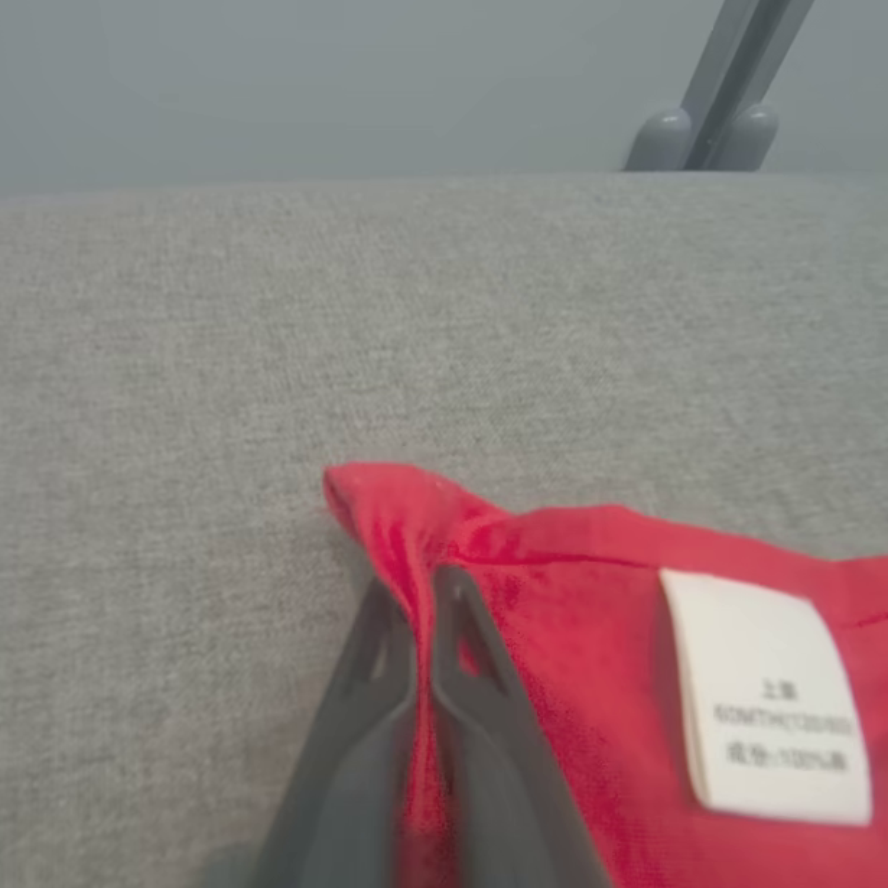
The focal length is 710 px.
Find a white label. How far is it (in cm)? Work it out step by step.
Location: (765, 693)
Edges: (752, 585), (786, 818)
Span in the image = √((786 − 752)² + (818 − 585)²) = 235 px
Real span ≈ 3.4 cm
Depth = focal length × real span / span in the image = 710 × 3.4 / 235 = 10.3 cm
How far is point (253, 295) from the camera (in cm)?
15.3
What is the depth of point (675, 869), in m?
0.09
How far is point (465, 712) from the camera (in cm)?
7.7
